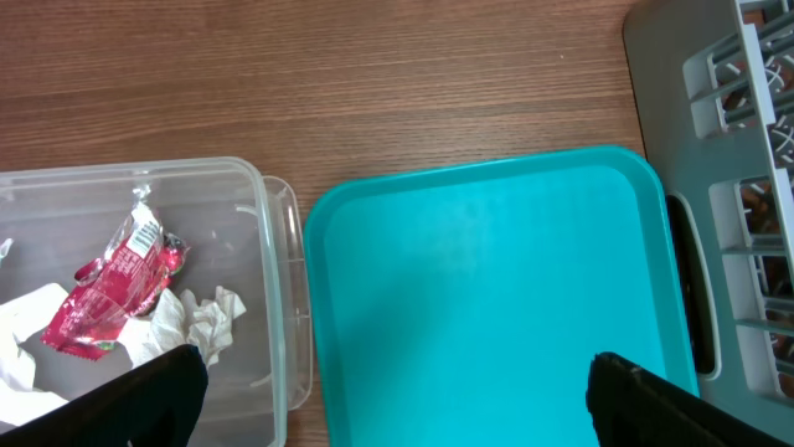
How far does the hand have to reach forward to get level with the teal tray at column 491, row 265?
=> 22.2 cm
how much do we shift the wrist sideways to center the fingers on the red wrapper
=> left 20.5 cm
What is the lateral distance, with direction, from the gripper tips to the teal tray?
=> right 8.0 cm
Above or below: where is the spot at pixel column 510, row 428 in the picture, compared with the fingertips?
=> below
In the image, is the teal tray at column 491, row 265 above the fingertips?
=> yes
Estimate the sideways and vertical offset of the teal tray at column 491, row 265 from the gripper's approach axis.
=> right 8.0 cm, then down 11.0 cm
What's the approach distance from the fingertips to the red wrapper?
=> 17.8 cm
